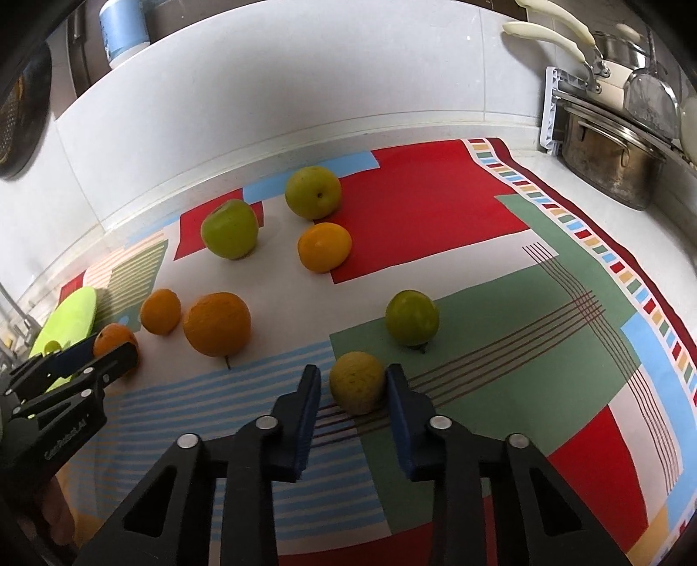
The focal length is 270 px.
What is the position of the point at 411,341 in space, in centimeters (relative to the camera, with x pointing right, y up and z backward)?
(2.9, -2.1, -12.9)

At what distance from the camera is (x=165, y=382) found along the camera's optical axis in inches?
5.53

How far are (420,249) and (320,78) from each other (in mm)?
237

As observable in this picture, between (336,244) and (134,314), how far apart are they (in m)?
0.199

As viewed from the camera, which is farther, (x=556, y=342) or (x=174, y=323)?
(x=174, y=323)

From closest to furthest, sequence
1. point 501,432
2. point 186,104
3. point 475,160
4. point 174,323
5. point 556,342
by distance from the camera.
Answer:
point 501,432, point 556,342, point 174,323, point 186,104, point 475,160

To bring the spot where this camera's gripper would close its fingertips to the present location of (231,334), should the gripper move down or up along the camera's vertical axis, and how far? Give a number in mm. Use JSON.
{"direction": "up", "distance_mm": 18}

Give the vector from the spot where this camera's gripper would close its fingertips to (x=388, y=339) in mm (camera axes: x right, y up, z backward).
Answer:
(19, 15, -15)

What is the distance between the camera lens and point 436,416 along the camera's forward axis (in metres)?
0.078

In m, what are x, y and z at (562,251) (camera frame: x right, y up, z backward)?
(0.174, 0.040, -0.170)

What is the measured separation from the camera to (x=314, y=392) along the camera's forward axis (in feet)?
0.338

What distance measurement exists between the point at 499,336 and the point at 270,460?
0.129m

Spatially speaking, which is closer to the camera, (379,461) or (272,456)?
(272,456)

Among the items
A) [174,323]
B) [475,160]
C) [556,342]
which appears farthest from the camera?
[475,160]

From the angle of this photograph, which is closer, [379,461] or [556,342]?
[379,461]

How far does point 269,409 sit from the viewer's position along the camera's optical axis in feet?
0.410

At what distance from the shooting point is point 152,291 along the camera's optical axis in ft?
0.677

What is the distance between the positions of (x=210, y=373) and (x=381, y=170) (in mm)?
253

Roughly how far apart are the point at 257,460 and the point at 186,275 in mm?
209

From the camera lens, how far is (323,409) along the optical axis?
0.402 feet

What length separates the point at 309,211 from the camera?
0.218 meters

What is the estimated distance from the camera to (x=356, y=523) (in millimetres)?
84

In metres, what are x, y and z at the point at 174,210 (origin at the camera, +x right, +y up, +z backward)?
(-0.225, 0.113, -0.271)

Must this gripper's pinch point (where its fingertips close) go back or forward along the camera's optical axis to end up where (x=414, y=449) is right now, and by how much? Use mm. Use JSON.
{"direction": "back", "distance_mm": 61}

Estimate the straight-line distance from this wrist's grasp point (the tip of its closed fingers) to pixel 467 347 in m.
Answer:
0.062

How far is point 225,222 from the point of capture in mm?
185

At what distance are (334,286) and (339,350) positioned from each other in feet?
0.159
